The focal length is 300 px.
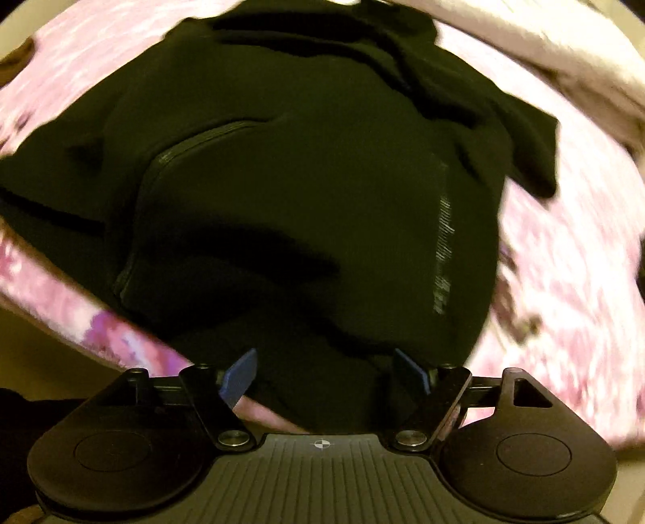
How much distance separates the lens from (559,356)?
17.8 cm

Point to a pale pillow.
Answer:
[564,53]

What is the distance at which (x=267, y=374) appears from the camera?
168mm

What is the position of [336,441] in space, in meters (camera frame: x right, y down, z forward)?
(0.002, 0.032, 0.055)

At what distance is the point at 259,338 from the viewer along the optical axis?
0.172m

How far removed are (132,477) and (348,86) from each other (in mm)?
289

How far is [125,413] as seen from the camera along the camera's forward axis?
55mm

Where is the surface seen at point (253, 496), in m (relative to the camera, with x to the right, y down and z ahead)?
(-0.012, 0.036, 0.039)

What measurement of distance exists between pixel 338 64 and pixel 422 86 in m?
0.088

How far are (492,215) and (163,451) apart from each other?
24.3cm

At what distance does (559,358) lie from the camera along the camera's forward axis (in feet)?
0.582

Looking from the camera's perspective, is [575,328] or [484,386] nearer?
[484,386]

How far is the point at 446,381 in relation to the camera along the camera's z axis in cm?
8.3

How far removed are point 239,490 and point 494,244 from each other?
0.218m

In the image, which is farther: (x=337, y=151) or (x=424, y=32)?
(x=424, y=32)

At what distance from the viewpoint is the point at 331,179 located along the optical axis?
0.188 m

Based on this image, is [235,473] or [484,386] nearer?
[235,473]

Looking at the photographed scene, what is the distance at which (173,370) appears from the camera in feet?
0.568
